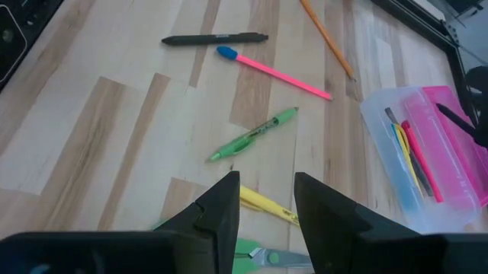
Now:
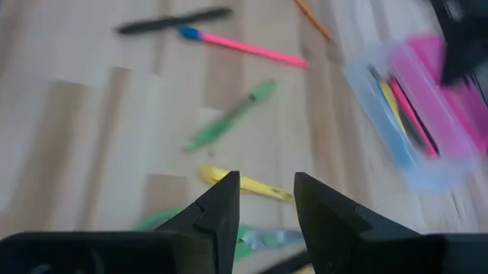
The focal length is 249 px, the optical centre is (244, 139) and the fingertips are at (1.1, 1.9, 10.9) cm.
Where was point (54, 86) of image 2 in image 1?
[100, 83]
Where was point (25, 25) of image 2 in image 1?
[86, 24]
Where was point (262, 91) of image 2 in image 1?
[285, 116]
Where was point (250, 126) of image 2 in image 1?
[270, 147]
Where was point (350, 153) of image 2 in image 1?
[359, 188]
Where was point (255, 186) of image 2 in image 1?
[269, 205]
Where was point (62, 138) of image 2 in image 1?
[99, 133]
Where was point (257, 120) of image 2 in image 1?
[277, 143]
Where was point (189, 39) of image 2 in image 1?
[226, 59]
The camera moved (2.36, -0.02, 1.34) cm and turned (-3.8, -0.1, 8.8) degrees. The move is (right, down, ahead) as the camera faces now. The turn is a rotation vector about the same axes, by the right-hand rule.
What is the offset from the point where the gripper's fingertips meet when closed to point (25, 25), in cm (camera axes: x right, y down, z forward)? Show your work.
Same point in image 1: (86, 24)
Lens distortion: small
Without the rotation = (86, 24) rotated by (3.8, 0.1, -8.8) degrees = (64, 30)
Disparity in x = 64 − 25 = 39 px
Pixels from centre = 64 − 244 = -180 px
Depth = (focal length × move right − pixels from centre × move ahead) / disparity = (249 × 2.36 − (-180) × 1.34) / 39 = (587.64 − (-241.2)) / 39 = 828.84 / 39 = 21.3 cm
Right of the camera ≈ -18.9 cm
Down from the camera ≈ -9.8 cm
Offset = (right, down, depth) − fingertips = (-18.9, -9.8, 21.3) − (1.1, 1.9, 10.9) = (-20.0, -11.7, 10.4) cm
If I closed now, would that point be between the fingertips? no
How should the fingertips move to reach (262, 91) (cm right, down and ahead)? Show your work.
Same point in image 1: (285, 116)
Lens distortion: small
Without the rotation = (285, 116) rotated by (3.8, 0.1, -8.8) degrees = (281, 93)
Disparity in x = 281 − 262 = 19 px
Pixels from centre = 281 − 244 = 37 px
Depth = (focal length × move right − pixels from centre × move ahead) / disparity = (249 × 2.36 − 37 × 1.34) / 19 = (587.64 − 49.58) / 19 = 538.06 / 19 = 28.3 cm
Right of the camera = (x − centre x) × depth / focal length = (262 − 244) × 28.3 / 249 = 2.0 cm
Down from the camera = (y − centre y) × depth / focal length = (91 − 139) × 28.3 / 249 = -5.5 cm
Offset = (right, down, depth) − fingertips = (2.0, -5.5, 28.3) − (1.1, 1.9, 10.9) = (0.9, -7.4, 17.4) cm
If I closed now, would that point be between the fingertips? no
